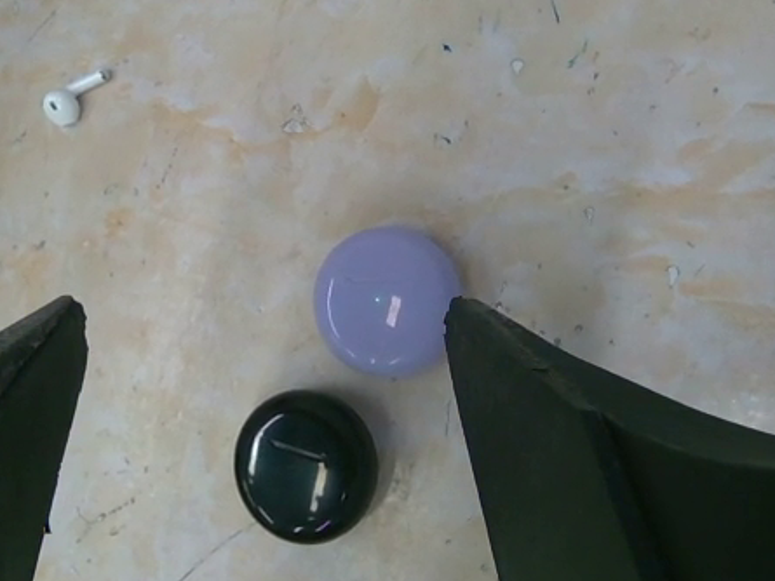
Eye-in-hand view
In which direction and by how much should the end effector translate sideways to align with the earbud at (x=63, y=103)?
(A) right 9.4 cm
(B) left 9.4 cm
(B)
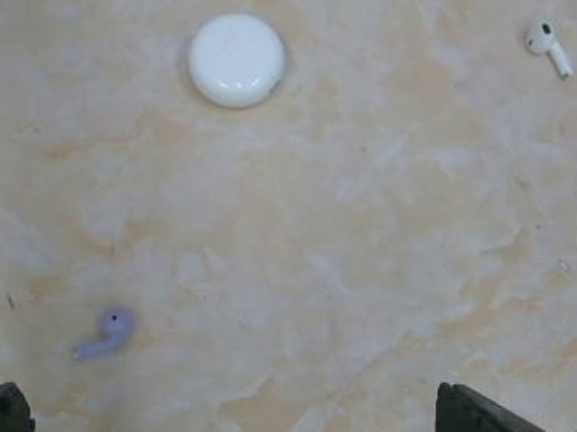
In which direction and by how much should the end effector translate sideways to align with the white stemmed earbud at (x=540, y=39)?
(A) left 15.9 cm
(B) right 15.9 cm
(B)
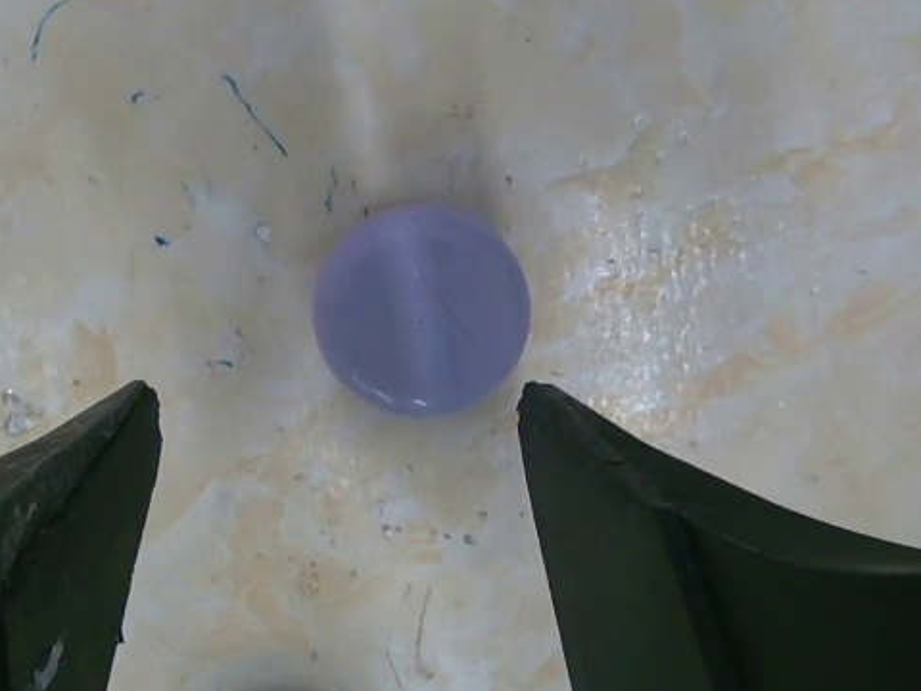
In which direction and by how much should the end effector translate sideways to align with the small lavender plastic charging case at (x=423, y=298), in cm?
right 1.7 cm
